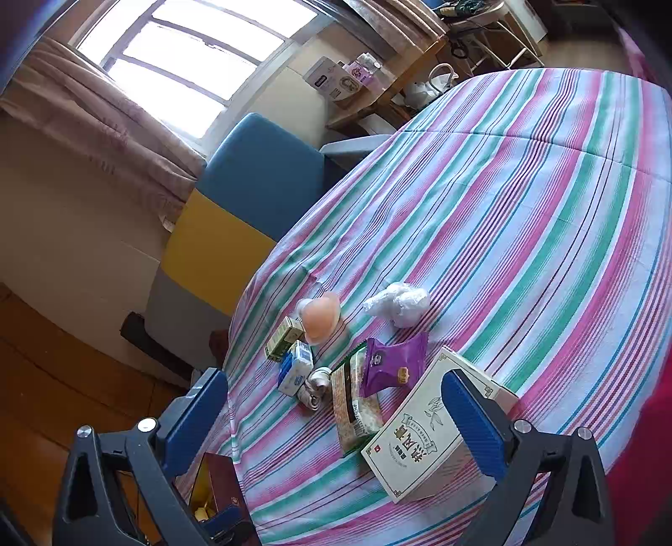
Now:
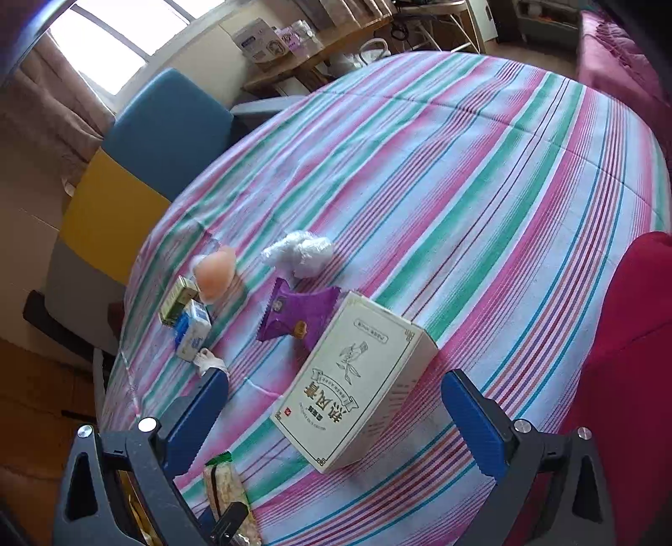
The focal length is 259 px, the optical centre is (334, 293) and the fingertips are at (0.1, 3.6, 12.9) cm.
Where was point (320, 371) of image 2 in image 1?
[410, 417]
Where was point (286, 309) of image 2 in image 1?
[386, 360]
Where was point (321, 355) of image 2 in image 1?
[413, 403]
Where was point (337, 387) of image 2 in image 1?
[422, 432]
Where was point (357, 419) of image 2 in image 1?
[434, 461]
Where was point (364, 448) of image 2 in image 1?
[438, 486]
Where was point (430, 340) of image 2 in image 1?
[509, 393]
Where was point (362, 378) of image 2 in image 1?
[444, 426]
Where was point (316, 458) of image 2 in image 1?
[394, 490]
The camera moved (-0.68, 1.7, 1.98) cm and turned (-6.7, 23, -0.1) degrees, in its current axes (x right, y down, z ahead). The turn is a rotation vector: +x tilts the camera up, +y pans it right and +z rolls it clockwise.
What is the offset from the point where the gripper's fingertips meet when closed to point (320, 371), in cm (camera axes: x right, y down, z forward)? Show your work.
In image 1: (410, 417)
Lens distortion: too large to triangulate
Depth: about 14.1 cm
Right of the camera: about -0.7 cm
Down from the camera: about 4.4 cm
From the fingertips = (right, down, depth) - fingertips = (-0.7, 4.4, 14.1) - (0.1, 3.6, 12.9) = (-0.8, 0.8, 1.2) cm
Is that point where the fingertips would close? maybe
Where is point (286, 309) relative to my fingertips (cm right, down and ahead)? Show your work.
In image 1: (386, 360)
Lens distortion: too large to triangulate
Depth: about 20.4 cm
Right of the camera = (x - centre x) * depth / focal length = (286 - 334) * 20.4 / 259 = -3.8 cm
Down from the camera = (y - centre y) * depth / focal length = (309 - 293) * 20.4 / 259 = 1.3 cm
From the fingertips = (right, down, depth) - fingertips = (-3.8, 1.3, 20.4) - (0.1, 3.6, 12.9) = (-3.9, -2.3, 7.5) cm
Is that point where the fingertips would close? no
